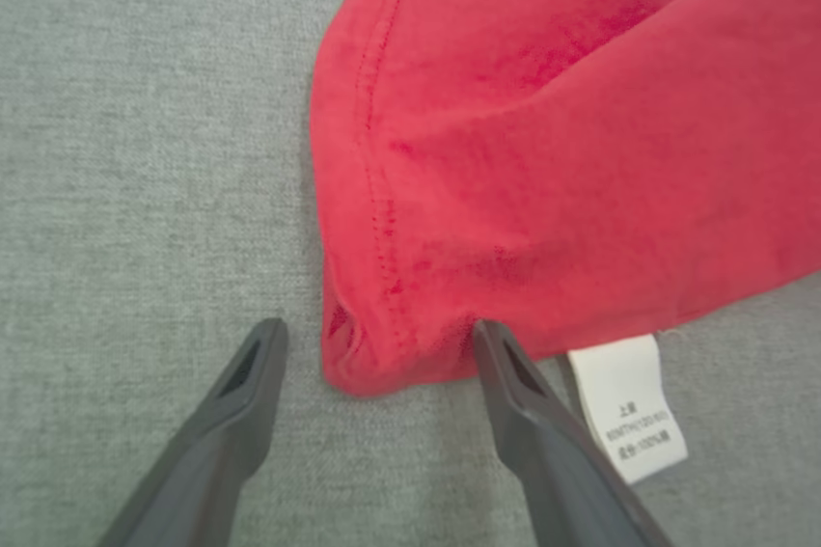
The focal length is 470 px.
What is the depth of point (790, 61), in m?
0.12
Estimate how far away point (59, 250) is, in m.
0.09
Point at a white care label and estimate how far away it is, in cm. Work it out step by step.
Position in the image: (629, 405)
Edge pixels: (608, 343), (647, 476)
Apparent size = sqrt((647 - 608)^2 + (476 - 343)^2) = 139 px
Physical size: about 3.0 cm
Distance = focal length * physical size / apparent size = 470 * 3.0 / 139 = 10.1 cm
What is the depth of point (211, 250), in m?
0.10
